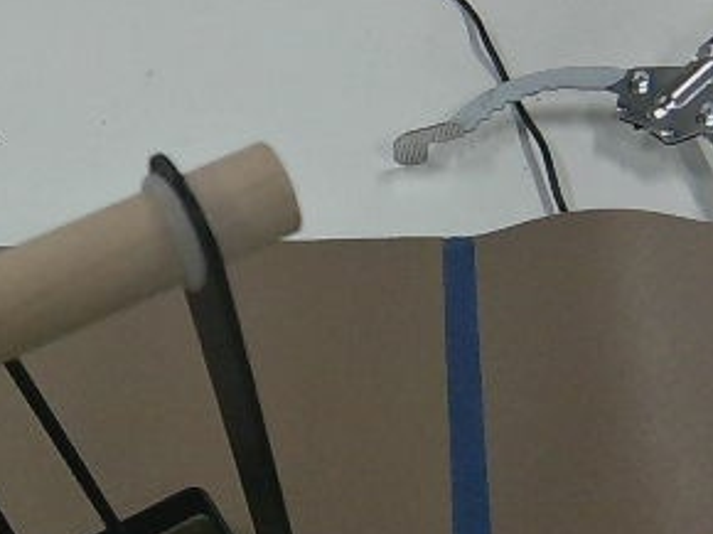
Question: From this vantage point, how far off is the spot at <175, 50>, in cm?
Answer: Roughly 63.9 cm from the viewpoint.

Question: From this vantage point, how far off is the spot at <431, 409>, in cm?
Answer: Roughly 34.0 cm from the viewpoint.

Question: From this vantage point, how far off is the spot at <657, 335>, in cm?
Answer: Roughly 35.3 cm from the viewpoint.

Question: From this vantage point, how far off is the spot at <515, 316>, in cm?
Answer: Roughly 36.2 cm from the viewpoint.

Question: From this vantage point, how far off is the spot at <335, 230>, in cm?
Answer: Roughly 53.8 cm from the viewpoint.

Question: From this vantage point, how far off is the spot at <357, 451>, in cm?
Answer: Roughly 33.1 cm from the viewpoint.

